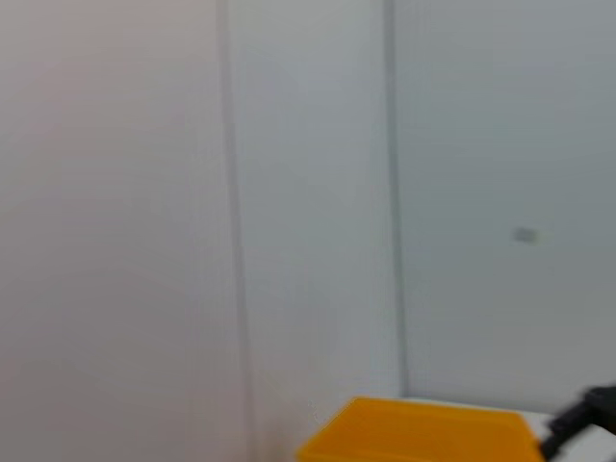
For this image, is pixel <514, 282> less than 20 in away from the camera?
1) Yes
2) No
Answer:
2
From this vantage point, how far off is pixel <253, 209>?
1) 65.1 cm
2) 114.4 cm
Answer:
1
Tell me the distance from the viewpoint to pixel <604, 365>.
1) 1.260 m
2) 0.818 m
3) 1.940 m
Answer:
2
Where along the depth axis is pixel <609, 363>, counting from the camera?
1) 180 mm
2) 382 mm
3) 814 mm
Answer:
3
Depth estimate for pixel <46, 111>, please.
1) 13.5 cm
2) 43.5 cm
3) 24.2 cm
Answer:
2
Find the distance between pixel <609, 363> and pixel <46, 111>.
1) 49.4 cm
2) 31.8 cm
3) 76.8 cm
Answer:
3
